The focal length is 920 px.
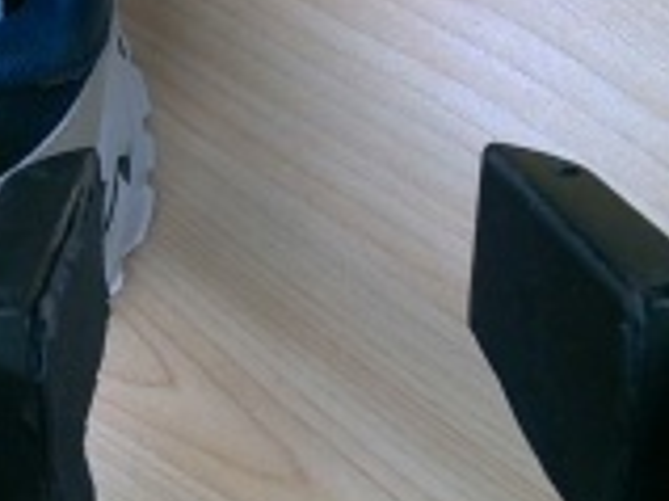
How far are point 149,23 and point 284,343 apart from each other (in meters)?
0.089

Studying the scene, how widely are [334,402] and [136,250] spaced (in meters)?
0.061

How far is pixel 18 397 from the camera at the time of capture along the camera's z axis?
0.072m

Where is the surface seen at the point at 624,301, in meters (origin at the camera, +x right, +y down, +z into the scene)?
(0.023, 0.004, 0.077)

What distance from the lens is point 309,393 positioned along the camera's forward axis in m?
0.232

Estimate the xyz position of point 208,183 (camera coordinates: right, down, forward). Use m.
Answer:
(-0.032, -0.017, 0.230)

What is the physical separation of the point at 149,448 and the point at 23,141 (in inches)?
4.05

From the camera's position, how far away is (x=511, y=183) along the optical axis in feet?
0.321

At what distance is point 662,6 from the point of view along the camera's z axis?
256 millimetres

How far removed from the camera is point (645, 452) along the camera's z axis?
0.263 ft

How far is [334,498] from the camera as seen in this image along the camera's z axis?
0.231m

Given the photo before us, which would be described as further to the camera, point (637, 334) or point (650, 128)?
point (650, 128)

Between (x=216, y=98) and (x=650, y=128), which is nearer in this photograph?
(x=216, y=98)

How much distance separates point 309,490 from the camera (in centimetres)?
23.0

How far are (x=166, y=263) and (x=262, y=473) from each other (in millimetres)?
56

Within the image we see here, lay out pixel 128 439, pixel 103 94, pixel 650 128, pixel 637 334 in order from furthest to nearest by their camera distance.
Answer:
1. pixel 650 128
2. pixel 128 439
3. pixel 103 94
4. pixel 637 334

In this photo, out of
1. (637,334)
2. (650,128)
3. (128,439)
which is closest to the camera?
(637,334)

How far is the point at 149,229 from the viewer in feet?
0.741

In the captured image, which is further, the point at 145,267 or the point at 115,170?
the point at 145,267

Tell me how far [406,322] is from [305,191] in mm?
41

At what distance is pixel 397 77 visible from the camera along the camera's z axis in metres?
0.241

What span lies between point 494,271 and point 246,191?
13.3 centimetres

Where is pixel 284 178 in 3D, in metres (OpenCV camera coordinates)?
(-0.013, -0.019, 0.234)
